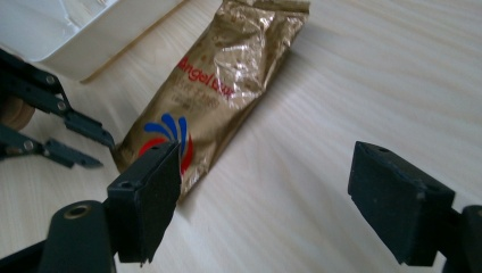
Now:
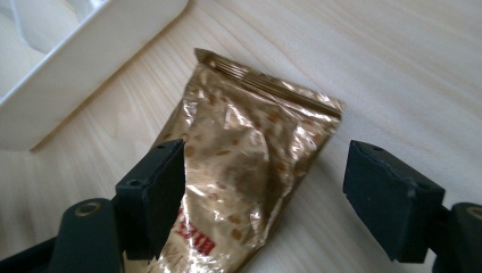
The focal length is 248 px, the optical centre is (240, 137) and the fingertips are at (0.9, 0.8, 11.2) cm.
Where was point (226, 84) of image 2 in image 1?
[243, 7]
